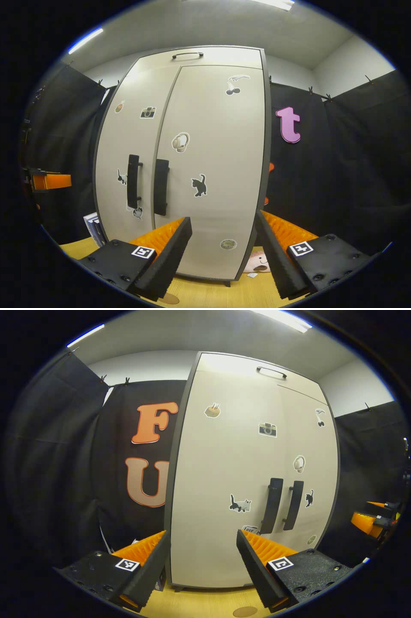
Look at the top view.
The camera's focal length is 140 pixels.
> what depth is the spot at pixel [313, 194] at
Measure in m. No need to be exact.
0.69 m
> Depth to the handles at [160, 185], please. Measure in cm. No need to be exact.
28 cm
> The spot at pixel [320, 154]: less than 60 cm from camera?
no
